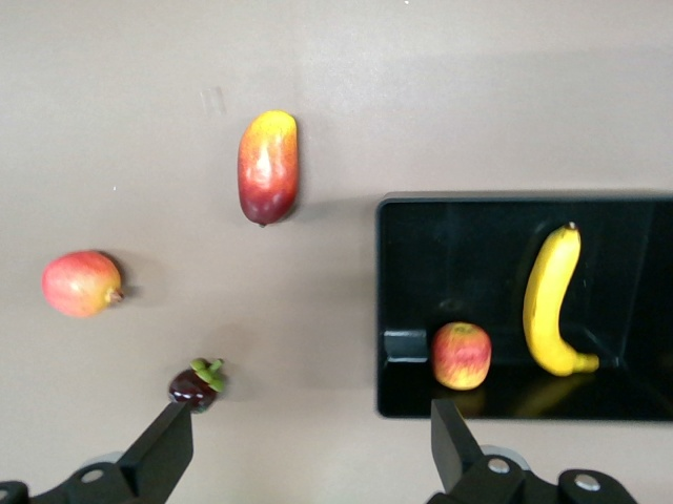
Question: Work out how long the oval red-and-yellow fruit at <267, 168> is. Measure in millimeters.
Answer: My estimate is 117 millimeters.

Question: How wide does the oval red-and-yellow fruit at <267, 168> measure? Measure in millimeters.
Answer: I'd put it at 64 millimeters.

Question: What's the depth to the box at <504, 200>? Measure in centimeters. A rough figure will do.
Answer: Its depth is about 42 centimeters.

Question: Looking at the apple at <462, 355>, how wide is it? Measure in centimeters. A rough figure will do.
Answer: 7 centimeters

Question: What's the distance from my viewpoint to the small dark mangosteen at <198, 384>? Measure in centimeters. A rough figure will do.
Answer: Maybe 52 centimeters.

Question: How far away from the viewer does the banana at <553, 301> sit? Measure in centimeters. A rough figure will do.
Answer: Close to 45 centimeters.

